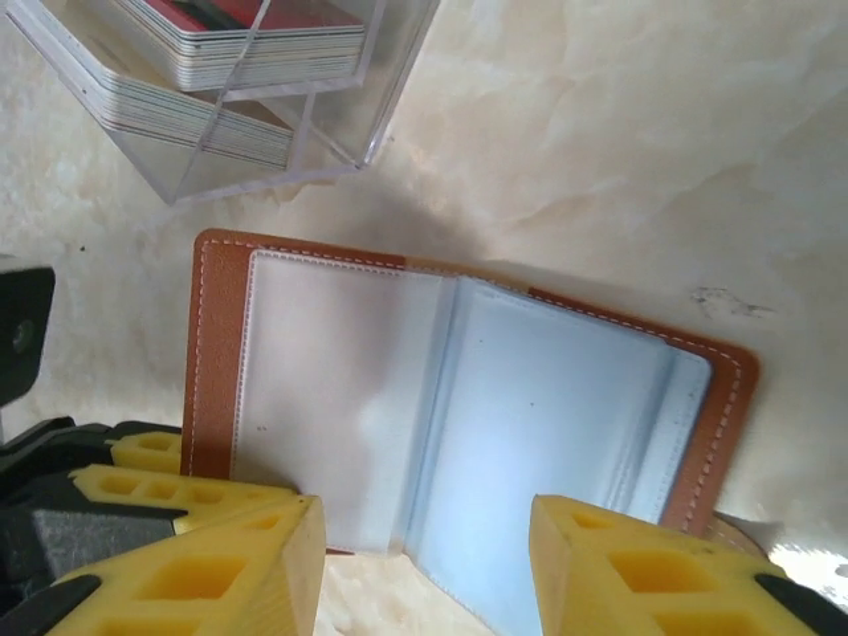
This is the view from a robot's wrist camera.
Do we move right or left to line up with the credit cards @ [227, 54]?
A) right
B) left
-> B
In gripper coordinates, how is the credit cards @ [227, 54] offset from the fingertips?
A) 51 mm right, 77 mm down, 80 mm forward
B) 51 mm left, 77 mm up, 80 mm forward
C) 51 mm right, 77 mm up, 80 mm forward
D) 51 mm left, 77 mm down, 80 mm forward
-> B
